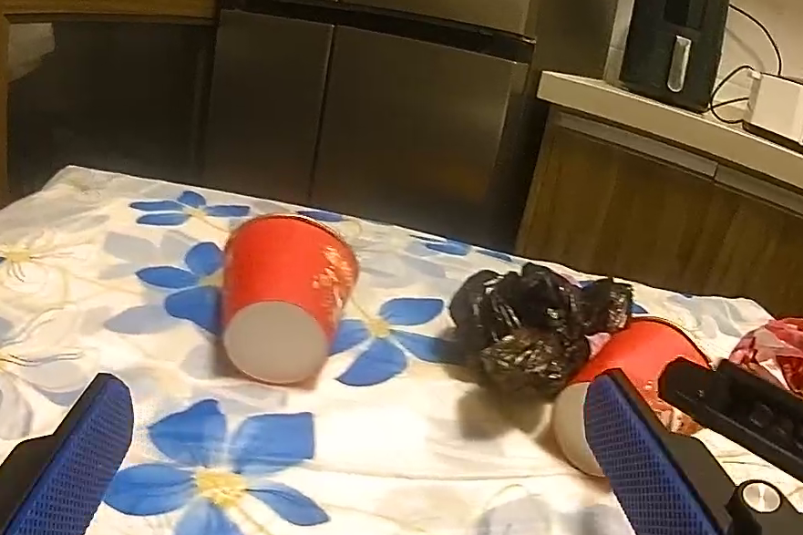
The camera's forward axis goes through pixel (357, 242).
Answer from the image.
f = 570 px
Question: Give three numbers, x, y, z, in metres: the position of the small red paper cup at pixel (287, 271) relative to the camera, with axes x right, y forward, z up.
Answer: -0.035, 0.277, -0.021

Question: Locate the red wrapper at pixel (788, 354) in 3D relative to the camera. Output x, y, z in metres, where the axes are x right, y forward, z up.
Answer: 0.308, 0.308, -0.090

